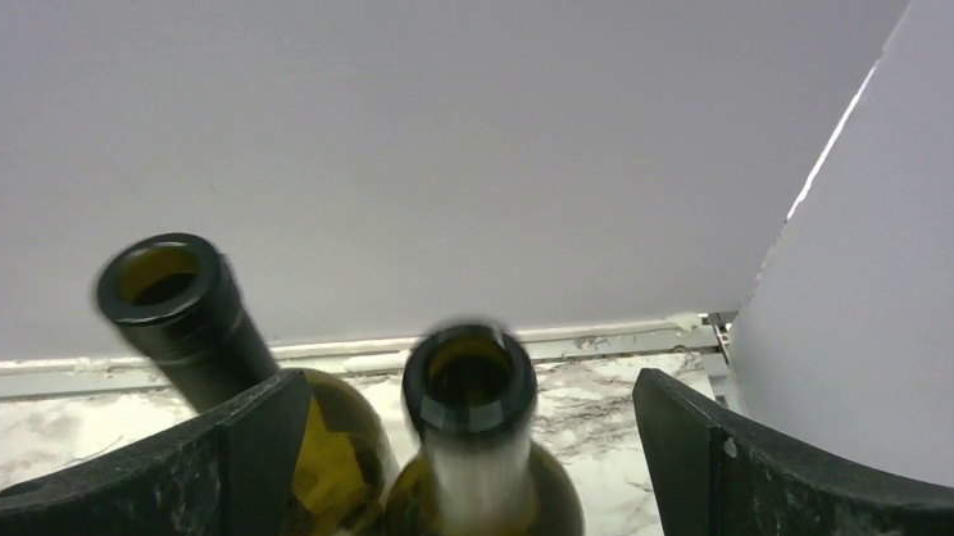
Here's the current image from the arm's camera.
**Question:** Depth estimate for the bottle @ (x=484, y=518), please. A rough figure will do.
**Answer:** 15 centimetres

